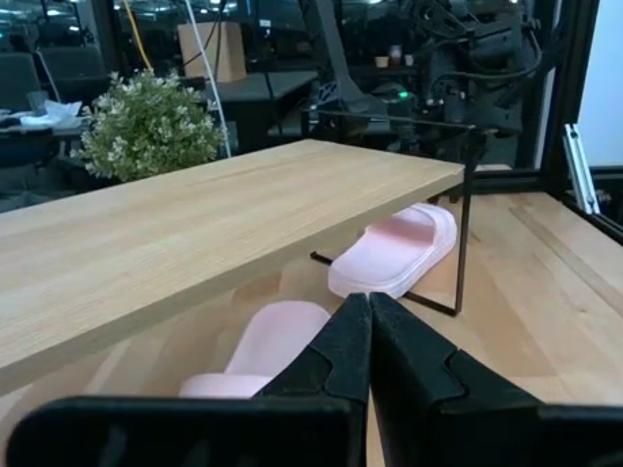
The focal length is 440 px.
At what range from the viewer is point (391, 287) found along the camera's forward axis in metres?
0.436

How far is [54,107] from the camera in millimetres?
2077

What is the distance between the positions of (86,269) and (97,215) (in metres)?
0.083

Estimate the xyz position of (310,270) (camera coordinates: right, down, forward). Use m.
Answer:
(-0.001, 0.044, 0.523)

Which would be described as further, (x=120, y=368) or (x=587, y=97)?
(x=587, y=97)

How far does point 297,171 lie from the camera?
1.244 feet

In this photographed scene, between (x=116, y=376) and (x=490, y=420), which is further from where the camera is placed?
(x=116, y=376)

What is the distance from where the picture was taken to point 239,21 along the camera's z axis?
1395 millimetres

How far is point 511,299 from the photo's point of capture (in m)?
0.440

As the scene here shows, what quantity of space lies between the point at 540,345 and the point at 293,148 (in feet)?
0.975

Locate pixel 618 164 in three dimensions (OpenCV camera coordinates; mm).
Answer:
(547, -122, 758)

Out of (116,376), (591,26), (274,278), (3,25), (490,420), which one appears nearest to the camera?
(490,420)

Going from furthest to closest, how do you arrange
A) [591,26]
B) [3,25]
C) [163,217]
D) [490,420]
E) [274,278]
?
[3,25] → [591,26] → [274,278] → [163,217] → [490,420]

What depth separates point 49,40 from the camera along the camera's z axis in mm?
2913

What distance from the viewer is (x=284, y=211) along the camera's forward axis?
294mm

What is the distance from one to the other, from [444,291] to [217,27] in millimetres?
1129

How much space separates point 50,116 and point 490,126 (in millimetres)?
2151

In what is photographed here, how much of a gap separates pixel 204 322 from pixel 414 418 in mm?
397

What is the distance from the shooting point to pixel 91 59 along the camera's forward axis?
244.7cm

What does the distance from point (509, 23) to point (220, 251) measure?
0.482 meters

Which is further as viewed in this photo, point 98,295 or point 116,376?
point 116,376

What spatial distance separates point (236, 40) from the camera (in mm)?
1371

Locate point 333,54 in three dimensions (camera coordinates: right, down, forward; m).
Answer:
(0.032, -0.260, 0.640)
